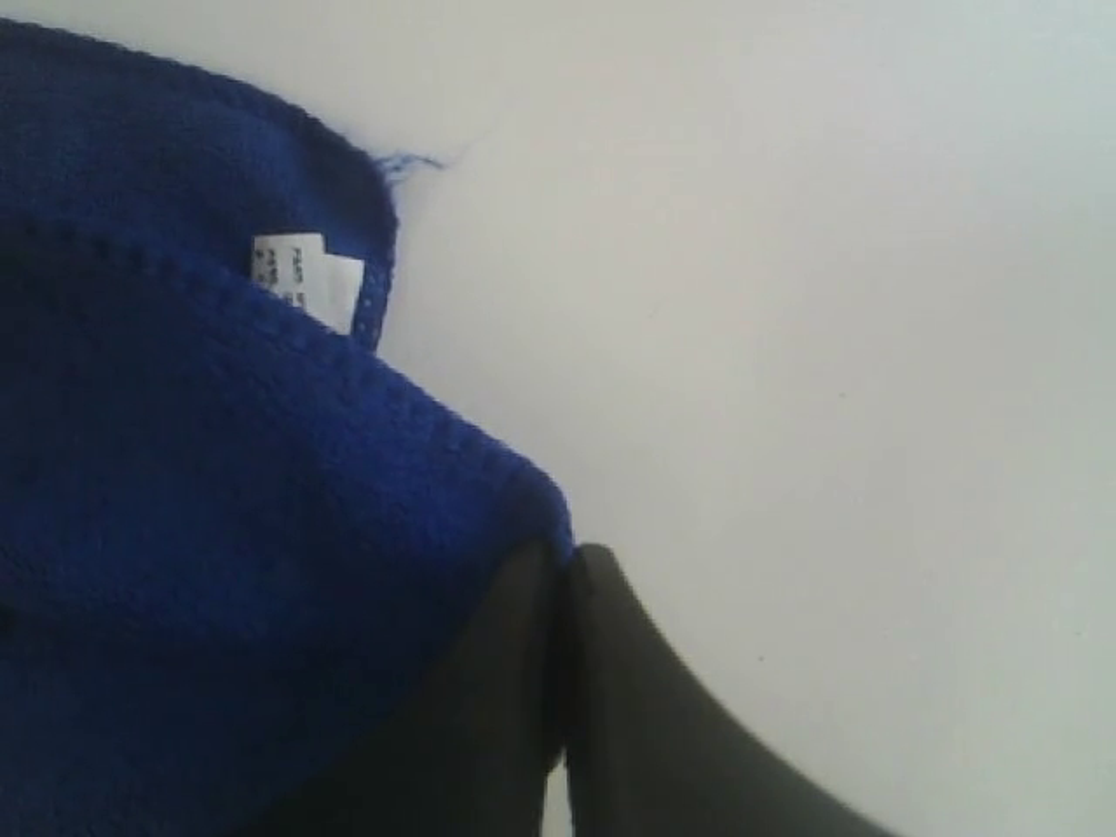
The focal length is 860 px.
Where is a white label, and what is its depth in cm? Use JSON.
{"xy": [311, 278], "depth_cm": 16.4}
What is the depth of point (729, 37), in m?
0.185
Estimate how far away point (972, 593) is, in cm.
19.5
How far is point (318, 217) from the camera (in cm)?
16.7
